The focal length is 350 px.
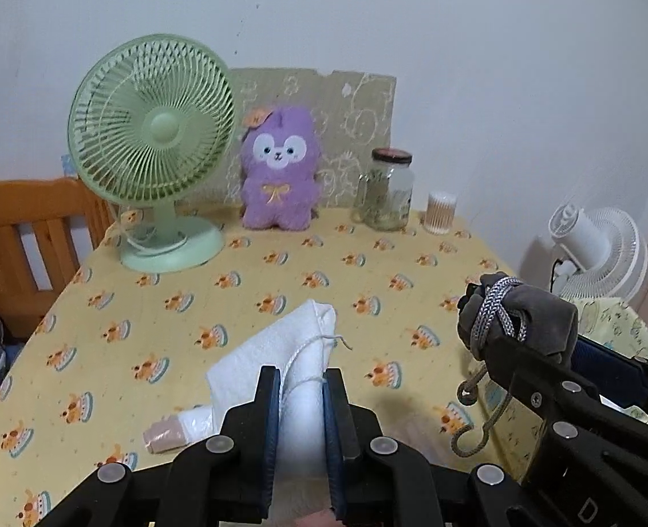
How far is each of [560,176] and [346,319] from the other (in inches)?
29.47

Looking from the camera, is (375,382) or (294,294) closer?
(375,382)

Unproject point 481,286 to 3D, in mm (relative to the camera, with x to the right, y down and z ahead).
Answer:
(71, 10, 148)

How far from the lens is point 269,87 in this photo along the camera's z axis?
591 millimetres

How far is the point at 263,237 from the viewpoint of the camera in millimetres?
583

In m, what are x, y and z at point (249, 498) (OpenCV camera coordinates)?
(-0.014, 0.048, 0.059)

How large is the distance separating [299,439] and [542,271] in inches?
40.65

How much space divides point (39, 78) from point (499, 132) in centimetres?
99.5

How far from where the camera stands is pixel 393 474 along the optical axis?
6.5cm

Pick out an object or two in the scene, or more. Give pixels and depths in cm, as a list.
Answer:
- wooden chair [1,229]: 57.4 cm
- white cloth pouch [287,350]: 13.3 cm

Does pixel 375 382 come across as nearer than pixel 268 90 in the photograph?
Yes

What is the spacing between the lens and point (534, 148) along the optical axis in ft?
2.33

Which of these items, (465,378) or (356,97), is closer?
(465,378)

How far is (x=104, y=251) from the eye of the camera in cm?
51.0

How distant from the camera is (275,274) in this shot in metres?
0.48

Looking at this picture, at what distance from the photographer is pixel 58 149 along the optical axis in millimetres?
556

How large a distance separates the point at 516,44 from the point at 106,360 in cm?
92.4

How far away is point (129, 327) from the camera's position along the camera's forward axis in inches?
14.17
